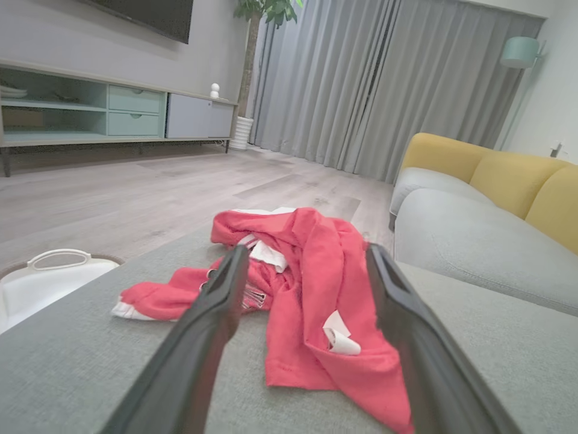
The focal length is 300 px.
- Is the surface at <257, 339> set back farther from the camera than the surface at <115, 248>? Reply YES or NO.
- NO
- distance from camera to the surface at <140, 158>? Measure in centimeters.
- About 216 centimetres.
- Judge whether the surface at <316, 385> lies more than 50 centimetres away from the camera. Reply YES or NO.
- NO
